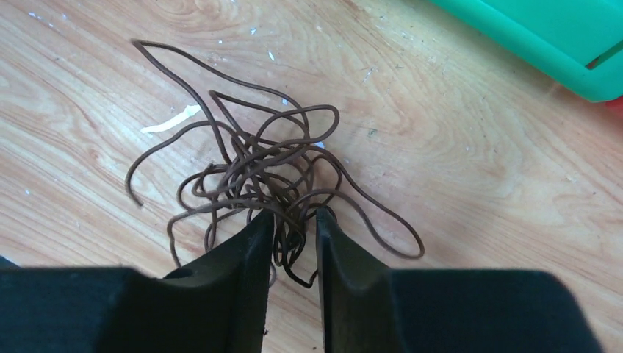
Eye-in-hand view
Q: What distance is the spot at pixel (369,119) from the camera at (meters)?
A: about 0.15 m
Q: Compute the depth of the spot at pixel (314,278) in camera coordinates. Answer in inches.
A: about 6 in
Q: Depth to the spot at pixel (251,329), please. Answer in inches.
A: about 4 in
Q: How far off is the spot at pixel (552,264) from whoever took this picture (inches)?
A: about 6 in
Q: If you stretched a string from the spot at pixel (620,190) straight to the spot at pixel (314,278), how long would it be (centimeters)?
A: about 15 cm
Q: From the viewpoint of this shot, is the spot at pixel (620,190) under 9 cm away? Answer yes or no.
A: no
